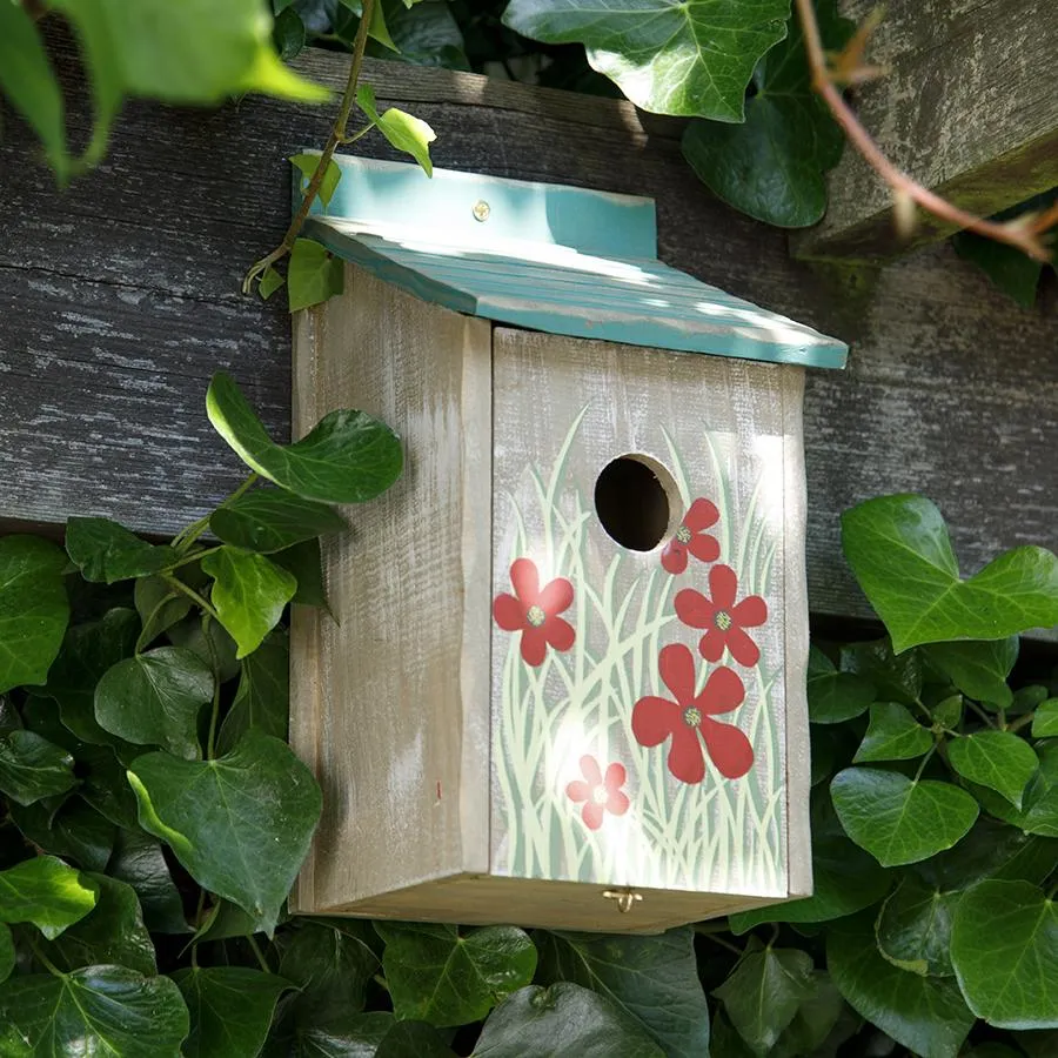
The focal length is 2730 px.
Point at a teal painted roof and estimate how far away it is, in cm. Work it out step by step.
Position in the image: (544, 261)
Endpoints: (295, 195), (845, 350)
Apparent span = √((845 - 295)² + (350 - 195)²) = 571 px
True span ≈ 19.1 cm
Depth = focal length × true span / apparent span = 2730 × 19.1 / 571 = 91.3 cm
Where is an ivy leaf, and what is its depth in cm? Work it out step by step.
Position in the image: (234, 819)
Endpoints: (145, 756), (298, 866)
Apparent span = √((298 - 145)² + (866 - 756)²) = 188 px
True span ≈ 5.9 cm
Depth = focal length × true span / apparent span = 2730 × 5.9 / 188 = 85.7 cm
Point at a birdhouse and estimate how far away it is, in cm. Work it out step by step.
Position in the image: (555, 570)
Endpoints: (520, 182), (590, 929)
Apparent span = √((590 - 520)² + (929 - 182)²) = 750 px
True span ≈ 23.2 cm
Depth = focal length × true span / apparent span = 2730 × 23.2 / 750 = 84.4 cm
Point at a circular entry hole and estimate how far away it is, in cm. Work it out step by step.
Position in the image: (636, 501)
Endpoints: (625, 455), (648, 550)
Apparent span = √((648 - 625)² + (550 - 455)²) = 98 px
True span ≈ 3.2 cm
Depth = focal length × true span / apparent span = 2730 × 3.2 / 98 = 89.1 cm
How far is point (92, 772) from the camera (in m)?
0.917
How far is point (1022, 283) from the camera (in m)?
1.048
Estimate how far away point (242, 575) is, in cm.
86.9
